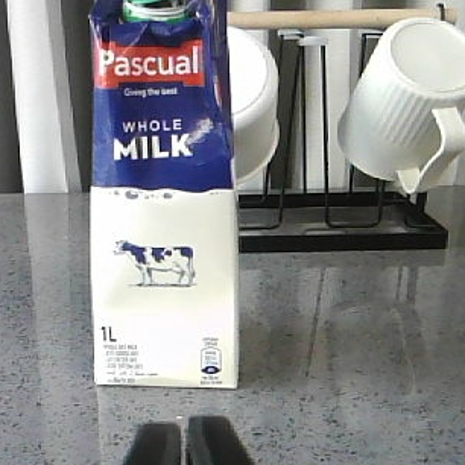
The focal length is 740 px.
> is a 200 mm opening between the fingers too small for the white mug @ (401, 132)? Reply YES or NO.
NO
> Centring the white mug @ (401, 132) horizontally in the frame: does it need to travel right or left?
left
